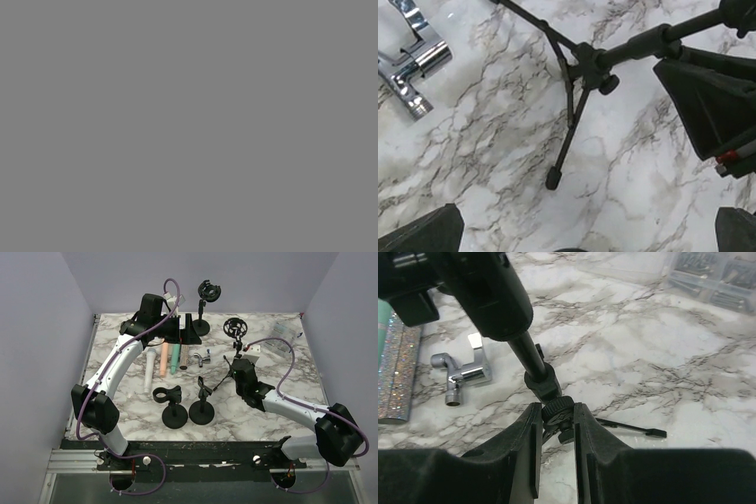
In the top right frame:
Q1. Sideways distance, fingertips to the tripod stand located at x=585, y=68?
A1. 1.6 centimetres to the left

Q2. How far should I advance the hand so its fingertips are level with the tripod stand located at x=585, y=68?
a. 24.6 centimetres
b. 50.1 centimetres
A2. a

